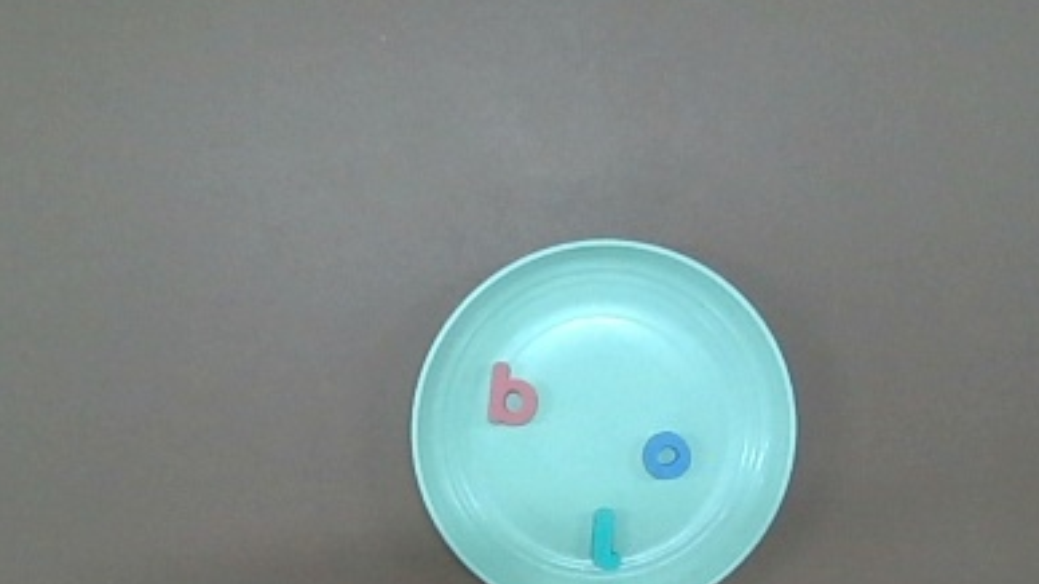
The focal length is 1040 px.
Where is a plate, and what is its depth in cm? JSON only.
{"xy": [606, 424], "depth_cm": 55.4}
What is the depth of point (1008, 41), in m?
0.537
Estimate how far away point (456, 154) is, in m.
0.539
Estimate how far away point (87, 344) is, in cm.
54.8
